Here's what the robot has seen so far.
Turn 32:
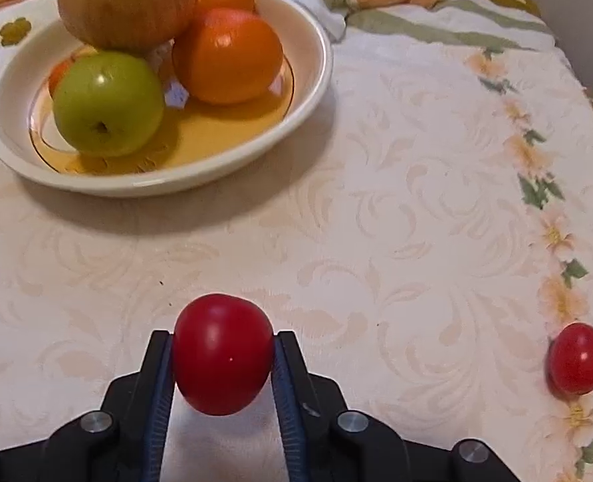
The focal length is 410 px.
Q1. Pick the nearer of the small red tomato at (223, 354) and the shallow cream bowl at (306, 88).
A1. the small red tomato

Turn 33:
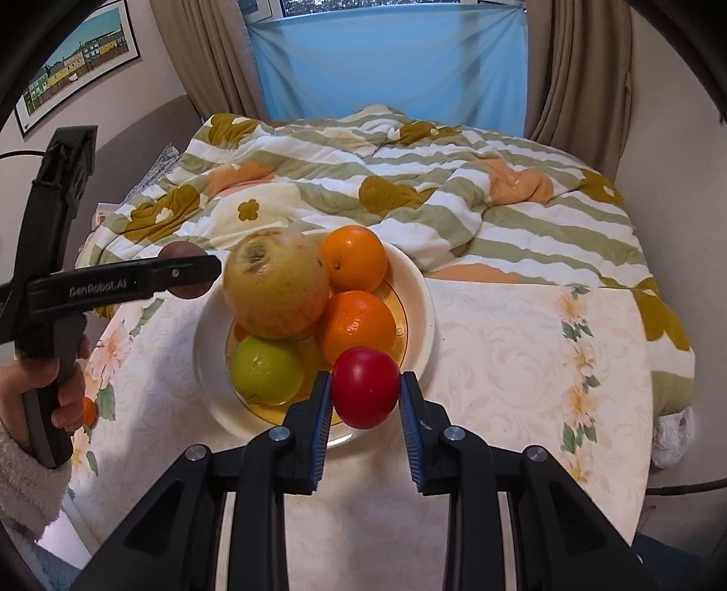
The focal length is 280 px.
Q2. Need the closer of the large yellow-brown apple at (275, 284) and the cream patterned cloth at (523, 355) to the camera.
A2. the large yellow-brown apple

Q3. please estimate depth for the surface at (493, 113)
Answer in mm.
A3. 966 millimetres

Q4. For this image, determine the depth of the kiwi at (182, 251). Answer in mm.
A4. 164 millimetres

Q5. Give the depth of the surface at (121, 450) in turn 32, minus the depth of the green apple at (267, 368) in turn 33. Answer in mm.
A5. -106 millimetres

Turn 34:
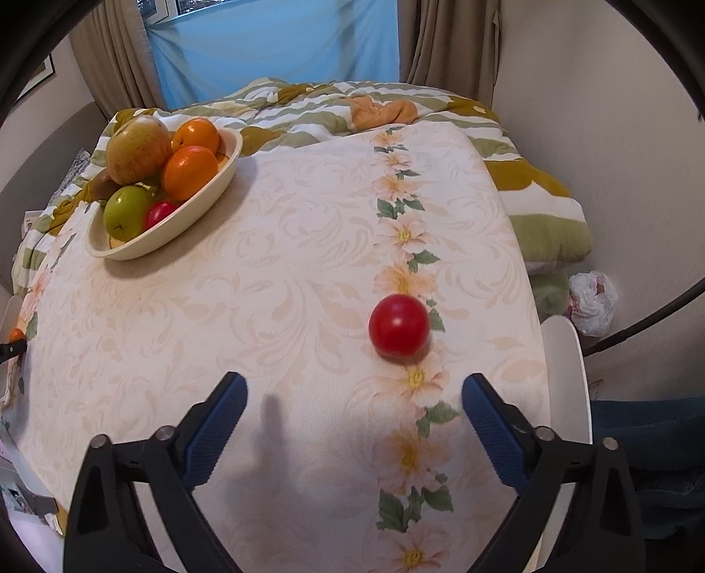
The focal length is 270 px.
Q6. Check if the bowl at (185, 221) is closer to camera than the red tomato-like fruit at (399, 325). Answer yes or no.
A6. no

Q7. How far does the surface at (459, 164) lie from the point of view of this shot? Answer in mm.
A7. 218 millimetres

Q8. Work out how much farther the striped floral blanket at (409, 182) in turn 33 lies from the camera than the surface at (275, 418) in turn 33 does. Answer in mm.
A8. 488 millimetres

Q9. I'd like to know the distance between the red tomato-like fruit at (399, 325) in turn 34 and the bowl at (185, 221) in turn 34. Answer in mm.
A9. 181 millimetres

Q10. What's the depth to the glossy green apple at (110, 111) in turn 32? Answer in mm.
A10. 157 millimetres

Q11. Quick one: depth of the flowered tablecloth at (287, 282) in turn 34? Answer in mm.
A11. 169 millimetres

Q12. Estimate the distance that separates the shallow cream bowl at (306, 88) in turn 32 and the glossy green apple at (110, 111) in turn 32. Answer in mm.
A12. 99 millimetres

